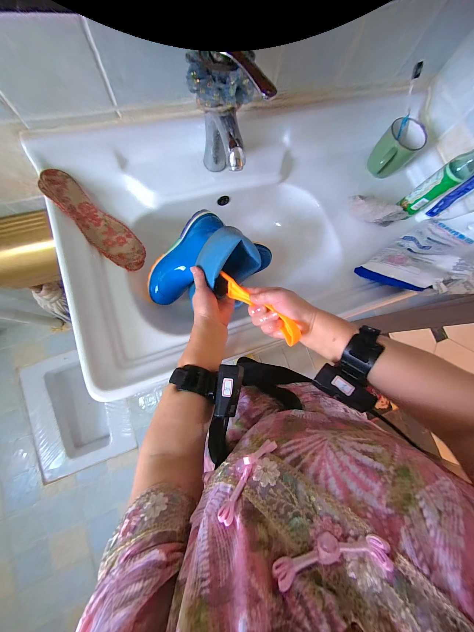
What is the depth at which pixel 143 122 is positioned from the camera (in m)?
0.394

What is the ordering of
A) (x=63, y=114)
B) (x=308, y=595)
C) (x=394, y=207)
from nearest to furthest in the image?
(x=308, y=595) < (x=63, y=114) < (x=394, y=207)

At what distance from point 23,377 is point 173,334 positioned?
3.708ft

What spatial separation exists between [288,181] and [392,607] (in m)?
0.702

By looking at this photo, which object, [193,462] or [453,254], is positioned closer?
[193,462]

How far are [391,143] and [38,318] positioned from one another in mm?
1384

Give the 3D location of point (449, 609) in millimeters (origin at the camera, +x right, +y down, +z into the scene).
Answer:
(106, 146, 104)

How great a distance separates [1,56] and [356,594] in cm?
66.0

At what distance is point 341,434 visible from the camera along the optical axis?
208mm

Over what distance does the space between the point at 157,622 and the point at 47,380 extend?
4.398 feet

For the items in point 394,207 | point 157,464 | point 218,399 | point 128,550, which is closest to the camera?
point 128,550

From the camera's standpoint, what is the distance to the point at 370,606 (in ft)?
0.380

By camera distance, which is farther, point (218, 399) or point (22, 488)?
point (22, 488)

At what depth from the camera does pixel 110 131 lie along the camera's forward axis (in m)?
0.389

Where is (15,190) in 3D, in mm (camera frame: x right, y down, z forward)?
(-481, -272, 453)

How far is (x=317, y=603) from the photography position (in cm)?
11.8

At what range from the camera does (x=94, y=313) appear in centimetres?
37.6

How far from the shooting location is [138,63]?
0.331 meters

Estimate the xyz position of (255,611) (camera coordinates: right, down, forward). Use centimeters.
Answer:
(1.0, 16.1, 11.3)

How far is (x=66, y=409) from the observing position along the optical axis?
1.085 m

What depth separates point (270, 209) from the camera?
516mm

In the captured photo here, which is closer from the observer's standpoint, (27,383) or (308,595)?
(308,595)

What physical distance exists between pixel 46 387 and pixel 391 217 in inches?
61.99
